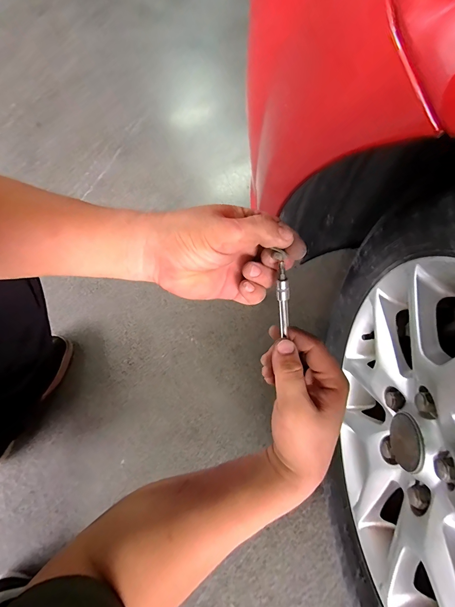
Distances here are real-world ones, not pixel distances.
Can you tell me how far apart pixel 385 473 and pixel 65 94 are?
1397 millimetres

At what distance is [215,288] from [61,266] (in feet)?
0.45

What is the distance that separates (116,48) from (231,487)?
1543 millimetres

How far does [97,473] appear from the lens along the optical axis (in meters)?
0.58

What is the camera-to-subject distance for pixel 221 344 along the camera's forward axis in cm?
67.5

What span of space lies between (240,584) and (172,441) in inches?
10.22

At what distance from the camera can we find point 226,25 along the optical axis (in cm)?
115.1

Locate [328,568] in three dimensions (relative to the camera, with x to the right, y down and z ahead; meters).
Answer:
(0.177, 0.464, 0.509)

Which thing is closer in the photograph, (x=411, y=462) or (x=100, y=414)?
(x=411, y=462)

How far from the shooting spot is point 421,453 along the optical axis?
29.9 cm

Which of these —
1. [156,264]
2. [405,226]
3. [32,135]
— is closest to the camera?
[156,264]

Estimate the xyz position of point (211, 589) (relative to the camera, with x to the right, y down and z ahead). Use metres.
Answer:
(-0.027, 0.491, 0.499)

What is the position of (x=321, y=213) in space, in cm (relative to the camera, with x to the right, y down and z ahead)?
(14.6, -13.9, 45.1)

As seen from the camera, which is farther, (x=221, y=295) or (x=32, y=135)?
(x=32, y=135)

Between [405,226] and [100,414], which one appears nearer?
[405,226]

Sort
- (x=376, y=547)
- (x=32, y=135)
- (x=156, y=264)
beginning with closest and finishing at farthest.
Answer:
(x=156, y=264)
(x=376, y=547)
(x=32, y=135)

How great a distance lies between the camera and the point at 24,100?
3.321 feet

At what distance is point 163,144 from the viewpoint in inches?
35.42

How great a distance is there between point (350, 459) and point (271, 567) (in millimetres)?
238

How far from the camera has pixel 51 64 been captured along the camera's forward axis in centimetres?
116.1

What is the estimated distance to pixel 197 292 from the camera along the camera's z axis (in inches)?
10.83

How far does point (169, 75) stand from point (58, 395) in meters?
1.19

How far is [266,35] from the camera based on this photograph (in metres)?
0.39
